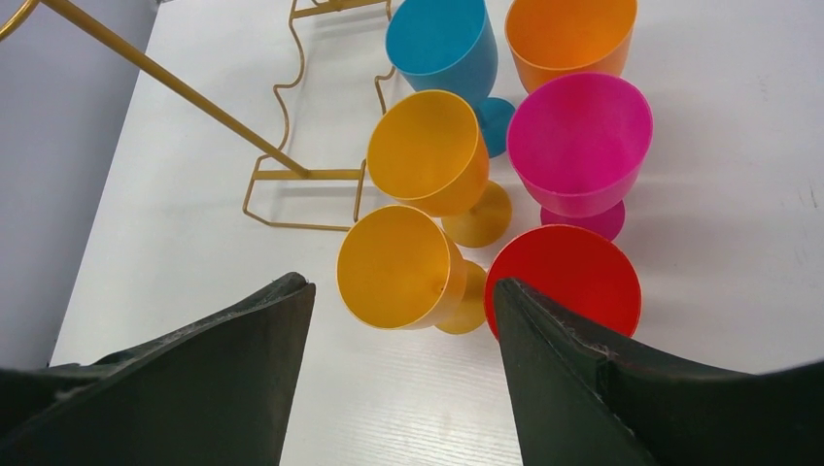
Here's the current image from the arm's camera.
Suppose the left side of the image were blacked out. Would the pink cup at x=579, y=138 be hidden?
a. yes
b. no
b.
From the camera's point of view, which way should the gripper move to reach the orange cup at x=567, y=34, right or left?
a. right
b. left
a.
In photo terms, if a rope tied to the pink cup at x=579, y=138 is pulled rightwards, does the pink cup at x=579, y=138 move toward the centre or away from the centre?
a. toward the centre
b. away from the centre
b.
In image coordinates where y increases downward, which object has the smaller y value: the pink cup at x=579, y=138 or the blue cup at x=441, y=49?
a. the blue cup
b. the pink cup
a.
